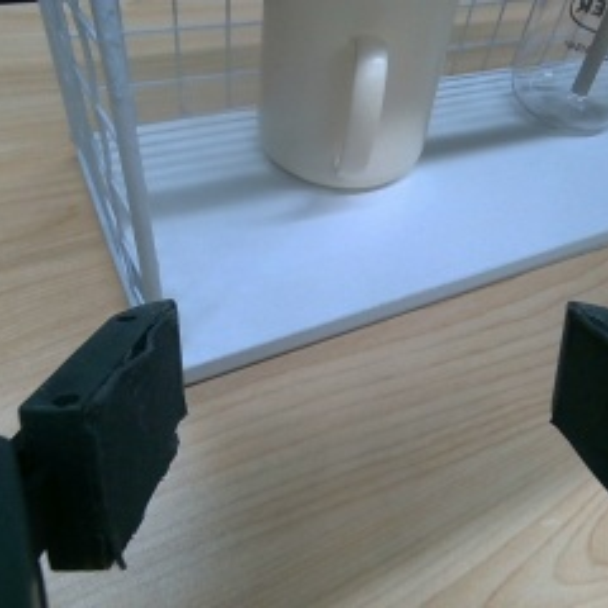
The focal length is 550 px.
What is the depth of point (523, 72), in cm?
32.0
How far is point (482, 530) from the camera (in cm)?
18.2
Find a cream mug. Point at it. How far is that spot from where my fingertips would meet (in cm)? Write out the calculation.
Where the fingertips would meet: pixel (361, 340), depth ~ 11.4 cm
Cream mug: pixel (353, 51), depth ~ 20.7 cm
Forward = object depth - fingertip depth = 20.7 - 11.4 = 9.3 cm
Right of the fingertips ~ 0.5 cm
Down from the fingertips ~ -10.3 cm
Straight-line distance = sqrt(forward**2 + right**2 + down**2) = sqrt(9.3**2 + 0.5**2 + (-10.3)**2) = 13.9 cm
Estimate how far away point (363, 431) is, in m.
0.20
